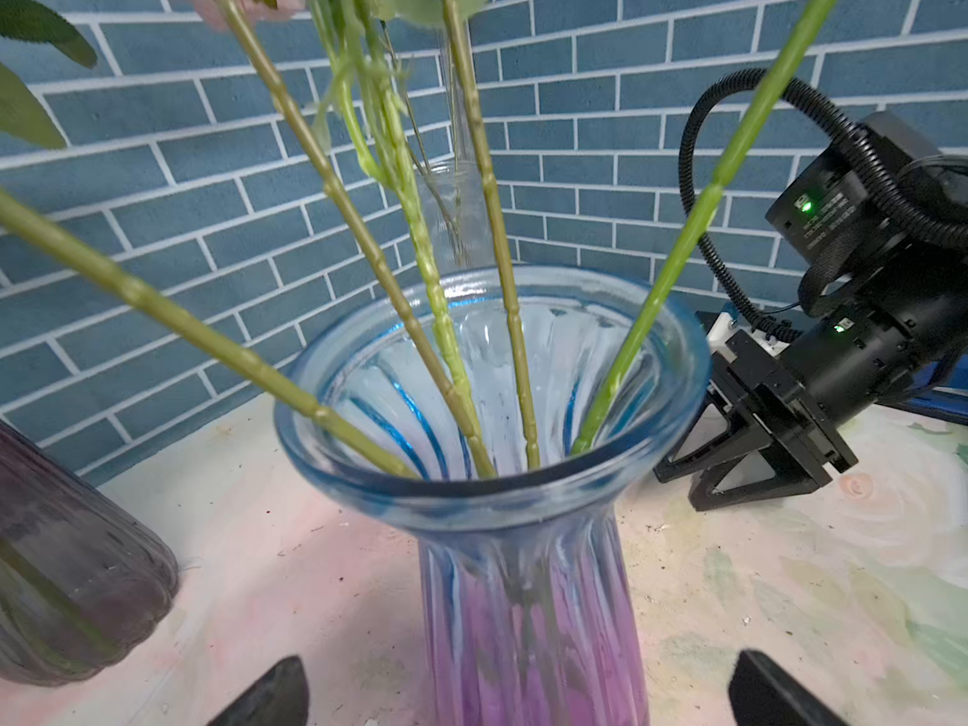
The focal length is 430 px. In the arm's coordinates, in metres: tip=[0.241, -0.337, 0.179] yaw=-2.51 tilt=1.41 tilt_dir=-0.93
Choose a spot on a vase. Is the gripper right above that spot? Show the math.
Vase: at (46, 577)
Where the gripper would land: (521, 658)
Error right in the image: about -0.293 m
Error up in the image: about 0.109 m
Image right, in the arm's axes = (cos(yaw), sin(yaw)) = (cos(-2.51), sin(-2.51)) = (-0.807, -0.590)
Image up, in the arm's axes = (-sin(yaw), cos(yaw)) = (0.590, -0.807)
Move = error right * image right + error up * image up = -0.293 * (-0.807, -0.590) + 0.109 * (0.590, -0.807) = (0.301, 0.085) m
New position = tip + move = (0.241, -0.337) + (0.301, 0.085) = (0.542, -0.252) m
Distance to move = sqrt(0.301^2 + 0.085^2) = 0.313 m
Lined up (within 0.02 m)? 0.313 >= 0.02, so no
